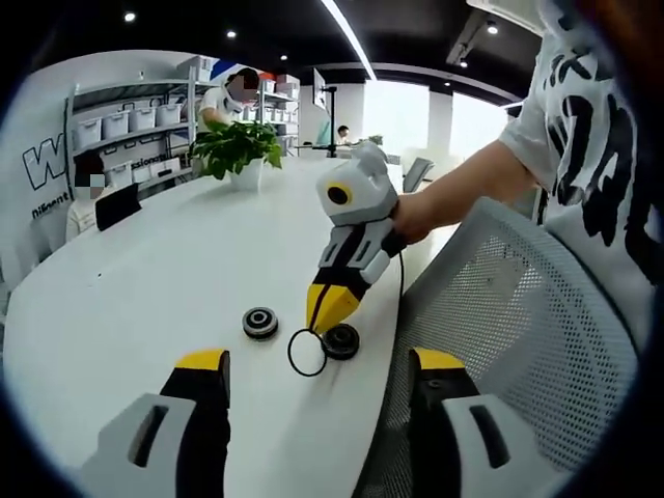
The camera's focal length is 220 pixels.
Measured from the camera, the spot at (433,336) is 8.8 in away.
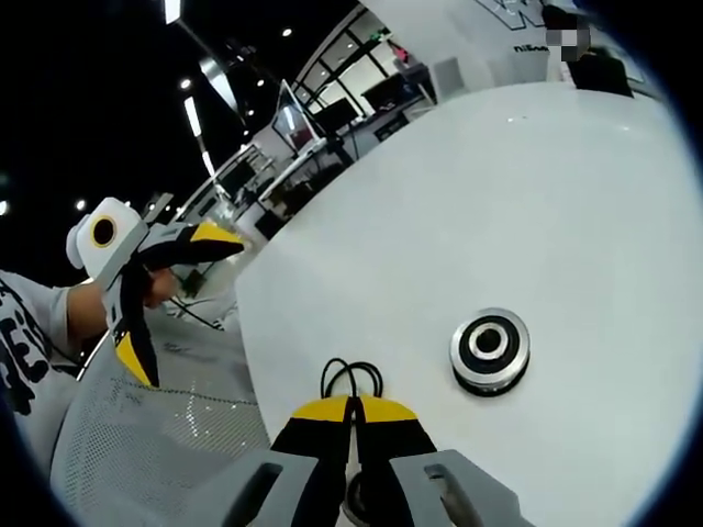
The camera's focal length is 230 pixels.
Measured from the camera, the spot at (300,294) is 10.9 in away.
